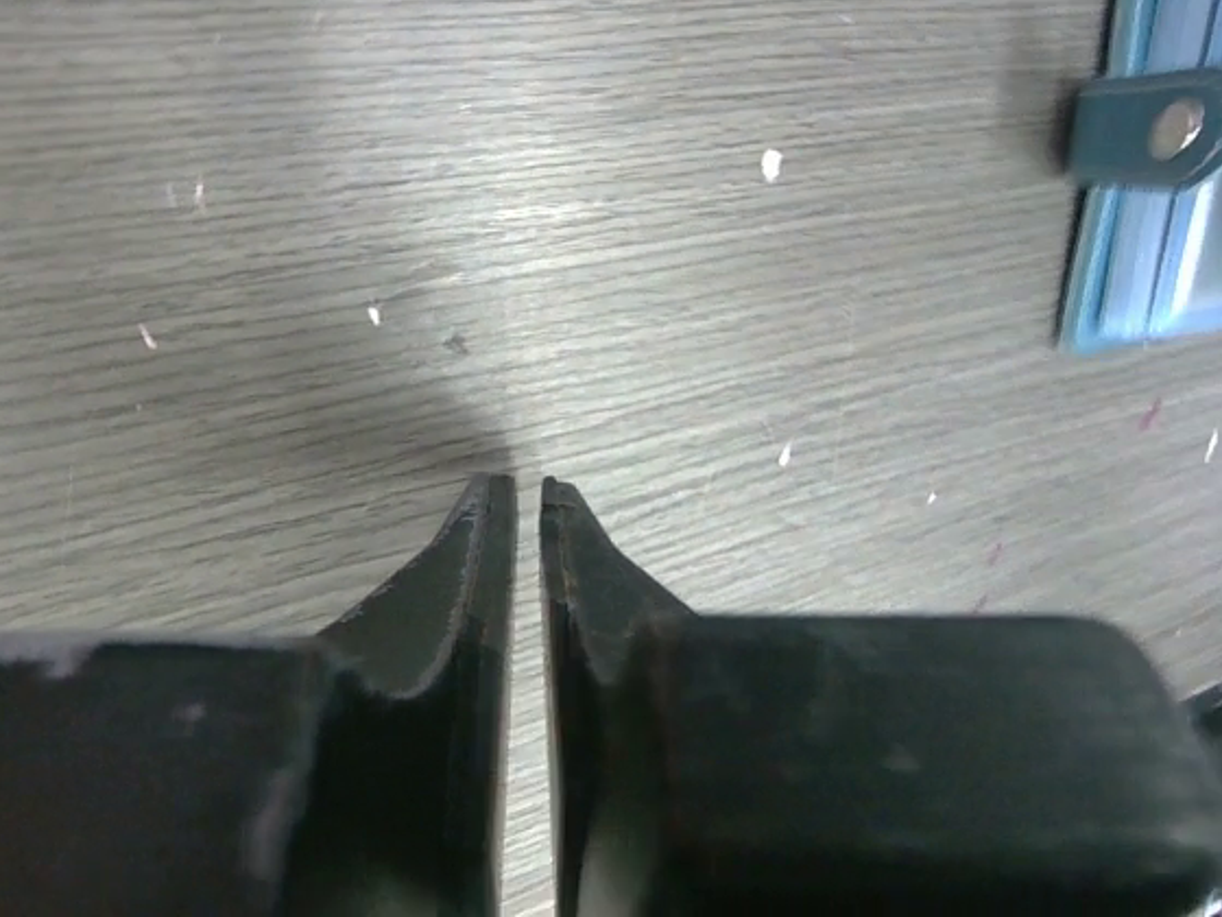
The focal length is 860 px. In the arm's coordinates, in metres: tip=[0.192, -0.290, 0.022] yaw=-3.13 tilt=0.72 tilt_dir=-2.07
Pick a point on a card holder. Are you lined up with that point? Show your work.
Card holder: pixel (1155, 143)
Going straight down, the gripper lands at: (520, 499)
Error right in the picture ≈ 0.135 m
Error up in the picture ≈ 0.062 m
Picture right, in the arm's axes = (cos(yaw), sin(yaw)) = (cos(-3.13), sin(-3.13)) = (-1.000, -0.012)
Picture up, in the arm's axes = (-sin(yaw), cos(yaw)) = (0.012, -1.000)
Move = error right × picture right + error up × picture up = 0.135 × (-1.000, -0.012) + 0.062 × (0.012, -1.000) = (-0.134, -0.064) m
Goal = tip + move = (0.192, -0.290) + (-0.134, -0.064) = (0.058, -0.354) m
Distance to move = √((-0.134)² + (-0.064)²) = 0.148 m
Lined up (within 0.02 m)? 0.148 ≥ 0.02, so no
